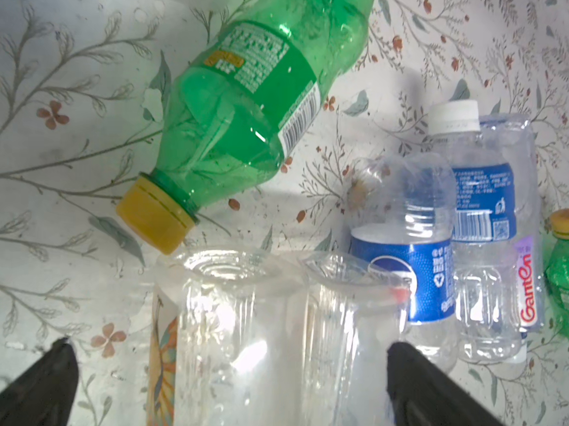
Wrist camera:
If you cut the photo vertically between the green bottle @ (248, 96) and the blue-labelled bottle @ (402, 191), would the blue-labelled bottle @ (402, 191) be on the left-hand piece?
No
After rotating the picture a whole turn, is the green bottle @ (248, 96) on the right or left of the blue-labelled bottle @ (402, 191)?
Left
